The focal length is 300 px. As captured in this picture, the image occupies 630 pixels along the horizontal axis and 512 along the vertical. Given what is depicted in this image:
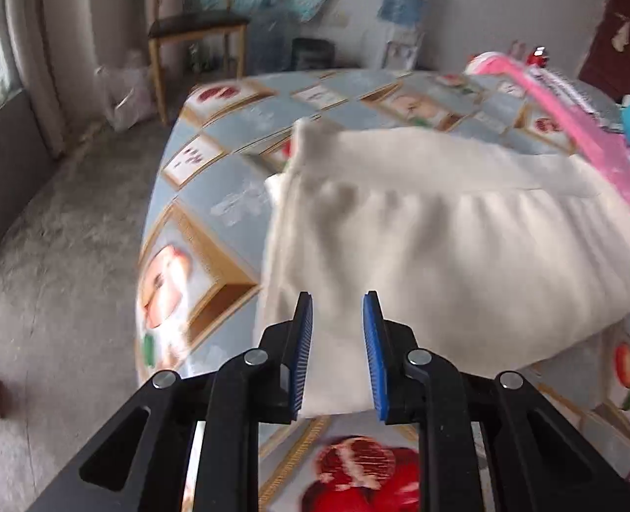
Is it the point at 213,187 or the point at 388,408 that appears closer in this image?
the point at 388,408

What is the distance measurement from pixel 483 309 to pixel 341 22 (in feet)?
6.298

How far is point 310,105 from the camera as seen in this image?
1.205ft

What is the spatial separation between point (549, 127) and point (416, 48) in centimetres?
145.6

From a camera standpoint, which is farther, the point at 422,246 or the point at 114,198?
the point at 114,198

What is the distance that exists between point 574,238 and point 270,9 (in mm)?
1719

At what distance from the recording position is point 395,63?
1.528 metres

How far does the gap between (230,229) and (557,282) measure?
0.897 feet

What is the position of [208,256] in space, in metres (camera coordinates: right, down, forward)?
(-0.082, 0.002, 0.222)

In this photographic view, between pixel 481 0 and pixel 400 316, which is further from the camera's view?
pixel 481 0

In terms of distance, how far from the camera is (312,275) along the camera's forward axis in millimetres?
185

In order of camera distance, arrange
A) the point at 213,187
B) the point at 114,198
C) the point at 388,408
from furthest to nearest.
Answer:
the point at 114,198 > the point at 213,187 > the point at 388,408

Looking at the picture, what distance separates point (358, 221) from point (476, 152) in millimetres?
173

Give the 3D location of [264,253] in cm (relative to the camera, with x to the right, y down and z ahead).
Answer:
(-3.8, -0.2, 22.6)

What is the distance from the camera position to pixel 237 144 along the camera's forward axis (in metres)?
0.302

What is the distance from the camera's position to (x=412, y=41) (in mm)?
1398

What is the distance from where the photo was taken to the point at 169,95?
1236mm

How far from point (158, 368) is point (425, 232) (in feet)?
0.714

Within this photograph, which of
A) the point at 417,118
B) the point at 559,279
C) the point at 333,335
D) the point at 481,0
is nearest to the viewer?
the point at 333,335

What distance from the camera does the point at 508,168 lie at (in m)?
0.266

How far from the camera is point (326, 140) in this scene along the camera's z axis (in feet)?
0.876

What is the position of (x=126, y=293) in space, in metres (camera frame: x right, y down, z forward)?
(-0.492, 0.109, 0.675)

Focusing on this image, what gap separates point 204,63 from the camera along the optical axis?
1.400 meters
